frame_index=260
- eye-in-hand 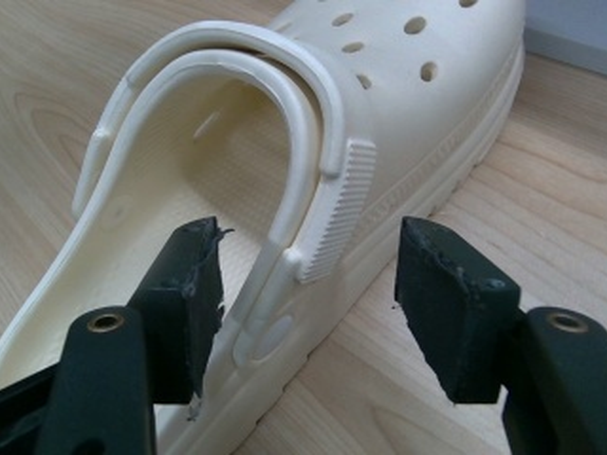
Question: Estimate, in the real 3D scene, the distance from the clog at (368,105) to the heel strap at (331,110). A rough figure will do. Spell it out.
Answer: fourteen millimetres

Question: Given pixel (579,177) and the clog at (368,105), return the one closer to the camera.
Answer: the clog at (368,105)

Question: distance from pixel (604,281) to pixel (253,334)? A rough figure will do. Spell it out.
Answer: one hundred thirty-five millimetres

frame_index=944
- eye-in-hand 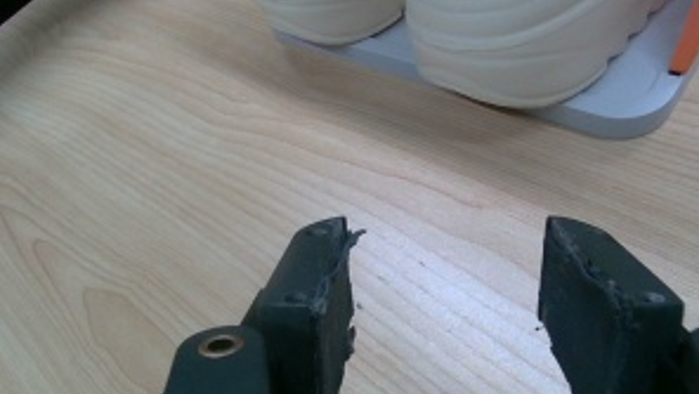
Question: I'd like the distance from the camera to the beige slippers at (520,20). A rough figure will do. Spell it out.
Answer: one hundred eighty millimetres

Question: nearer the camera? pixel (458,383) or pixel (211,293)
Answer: pixel (458,383)

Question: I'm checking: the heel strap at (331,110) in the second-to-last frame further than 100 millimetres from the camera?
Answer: no

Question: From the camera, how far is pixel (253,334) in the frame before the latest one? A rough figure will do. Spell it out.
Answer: ninety-nine millimetres

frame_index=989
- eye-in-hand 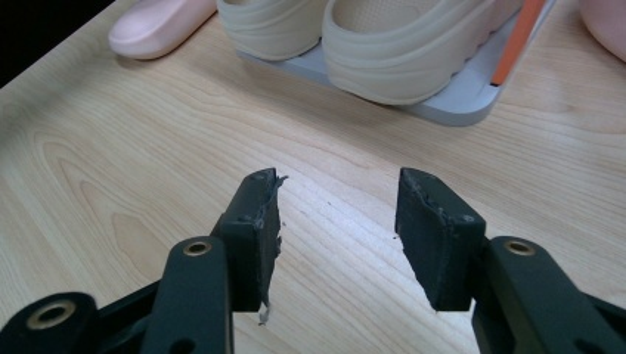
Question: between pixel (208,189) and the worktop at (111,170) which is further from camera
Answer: the worktop at (111,170)

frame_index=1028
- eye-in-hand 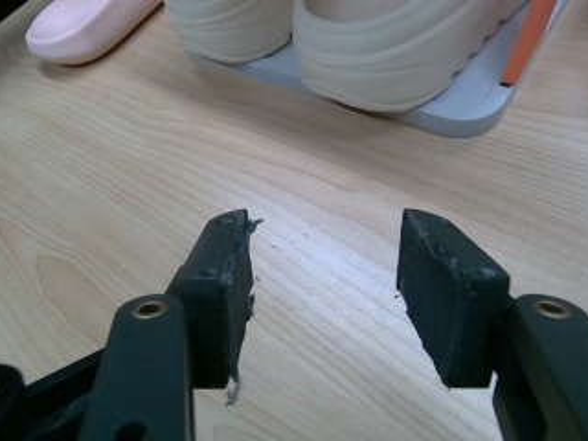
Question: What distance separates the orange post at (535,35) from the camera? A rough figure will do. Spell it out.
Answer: one hundred ninety-three millimetres

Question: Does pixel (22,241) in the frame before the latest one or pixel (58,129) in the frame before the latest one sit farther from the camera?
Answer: pixel (58,129) in the frame before the latest one

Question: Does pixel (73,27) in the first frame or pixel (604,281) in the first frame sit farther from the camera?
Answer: pixel (73,27) in the first frame

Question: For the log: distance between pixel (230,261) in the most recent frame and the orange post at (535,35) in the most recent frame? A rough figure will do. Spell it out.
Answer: one hundred ninety-eight millimetres

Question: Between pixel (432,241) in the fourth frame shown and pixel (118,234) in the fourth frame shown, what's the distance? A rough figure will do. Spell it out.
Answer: two hundred two millimetres

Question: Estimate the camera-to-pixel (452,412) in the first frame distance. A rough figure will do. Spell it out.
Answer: one hundred forty-eight millimetres

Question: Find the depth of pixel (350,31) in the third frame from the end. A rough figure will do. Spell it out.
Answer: two hundred seventy-four millimetres

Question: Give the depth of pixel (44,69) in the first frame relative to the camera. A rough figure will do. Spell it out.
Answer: two hundred eighty-two millimetres

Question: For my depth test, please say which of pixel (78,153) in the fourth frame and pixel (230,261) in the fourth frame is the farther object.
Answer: pixel (78,153) in the fourth frame

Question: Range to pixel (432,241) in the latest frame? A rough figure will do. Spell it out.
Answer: eighty-six millimetres

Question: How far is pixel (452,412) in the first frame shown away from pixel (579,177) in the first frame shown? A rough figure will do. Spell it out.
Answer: one hundred nine millimetres

